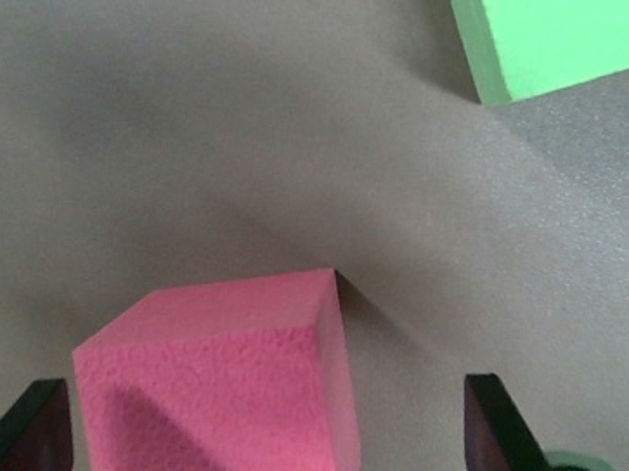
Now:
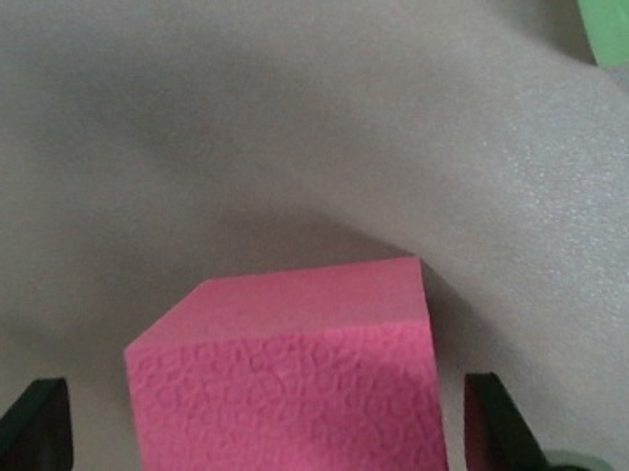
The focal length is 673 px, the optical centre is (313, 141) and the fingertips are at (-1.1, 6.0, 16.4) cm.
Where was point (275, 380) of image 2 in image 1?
[193, 375]
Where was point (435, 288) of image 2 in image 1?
[350, 291]
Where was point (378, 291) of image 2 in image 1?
[286, 300]
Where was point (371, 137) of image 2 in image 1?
[295, 163]
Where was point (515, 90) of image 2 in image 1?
[413, 125]
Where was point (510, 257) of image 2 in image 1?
[411, 265]
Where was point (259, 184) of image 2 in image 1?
[208, 199]
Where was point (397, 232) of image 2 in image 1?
[320, 242]
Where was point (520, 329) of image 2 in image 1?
[421, 328]
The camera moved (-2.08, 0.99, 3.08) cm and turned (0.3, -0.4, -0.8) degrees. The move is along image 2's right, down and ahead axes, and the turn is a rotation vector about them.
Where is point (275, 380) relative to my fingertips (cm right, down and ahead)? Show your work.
Same point in image 1: (193, 375)
Lens distortion: small
With the camera's turn undone = (193, 375) rotated by (-0.3, 0.4, 0.8) degrees = (194, 377)
Parallax in x = 194 − 275 = -81 px
Pixels from centre = 194 − 313 = -119 px
Depth = (focal length × move right − pixels from centre × move ahead) ÷ parallax = (673 × (-2.08) − (-119) × 3.08) ÷ (-81) = (-1399.84 − (-366.52)) ÷ (-81) = -1033.32 ÷ (-81) = 12.8 cm
Right of the camera = (x − centre x) × depth ÷ focal length = (275 − 313) × 12.8 ÷ 673 = -0.7 cm
Down from the camera = (y − centre y) × depth ÷ focal length = (380 − 141) × 12.8 ÷ 673 = 4.5 cm
From the fingertips = (right, down, depth) − fingertips = (-0.7, 4.5, 12.8) − (-1.1, 6.0, 16.4) = (0.4, -1.5, -3.6) cm
Is that point where the fingertips would close? no
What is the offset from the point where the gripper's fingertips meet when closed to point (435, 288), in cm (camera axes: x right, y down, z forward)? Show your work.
Same point in image 1: (350, 291)
Lens distortion: small
With the camera's turn undone = (350, 291) rotated by (-0.3, 0.4, 0.8) degrees = (353, 295)
Parallax in x = 353 − 435 = -82 px
Pixels from centre = 353 − 313 = 40 px
Depth = (focal length × move right − pixels from centre × move ahead) ÷ parallax = (673 × (-2.08) − 40 × 3.08) ÷ (-82) = (-1399.84 − 123.2) ÷ (-82) = -1523.04 ÷ (-82) = 18.6 cm
Right of the camera = (x − centre x) × depth ÷ focal length = (435 − 313) × 18.6 ÷ 673 = 3.4 cm
Down from the camera = (y − centre y) × depth ÷ focal length = (288 − 141) × 18.6 ÷ 673 = 4.1 cm
From the fingertips = (right, down, depth) − fingertips = (3.4, 4.1, 18.6) − (-1.1, 6.0, 16.4) = (4.5, -1.9, 2.2) cm
Is that point where the fingertips would close? no
